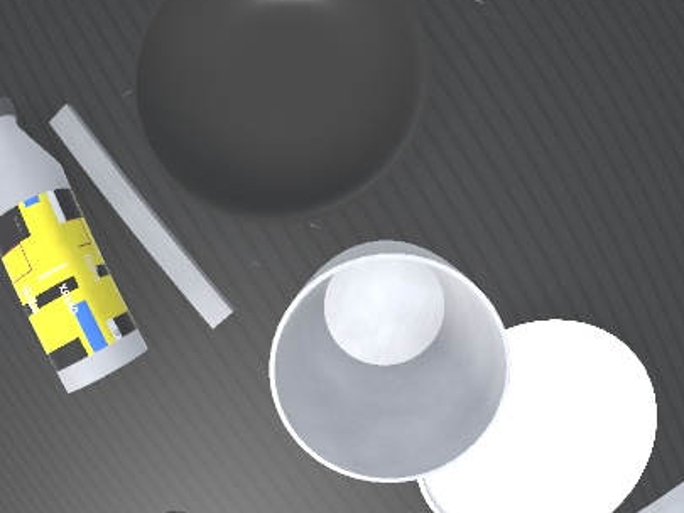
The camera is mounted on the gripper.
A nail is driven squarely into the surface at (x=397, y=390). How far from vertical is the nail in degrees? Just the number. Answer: 84
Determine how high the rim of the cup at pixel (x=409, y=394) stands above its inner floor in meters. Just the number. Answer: 0.130
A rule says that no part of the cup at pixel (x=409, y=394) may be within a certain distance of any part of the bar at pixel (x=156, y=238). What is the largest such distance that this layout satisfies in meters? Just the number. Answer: 0.056
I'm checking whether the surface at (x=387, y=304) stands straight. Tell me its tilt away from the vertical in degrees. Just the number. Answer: 90
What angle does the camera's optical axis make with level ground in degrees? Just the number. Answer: 83
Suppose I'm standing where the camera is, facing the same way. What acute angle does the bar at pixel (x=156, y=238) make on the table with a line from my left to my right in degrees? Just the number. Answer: 50
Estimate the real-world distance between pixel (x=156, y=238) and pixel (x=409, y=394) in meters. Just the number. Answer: 0.186
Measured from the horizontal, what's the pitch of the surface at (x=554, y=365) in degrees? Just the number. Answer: 0
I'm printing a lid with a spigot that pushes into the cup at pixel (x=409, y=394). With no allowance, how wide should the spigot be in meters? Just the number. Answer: 0.093
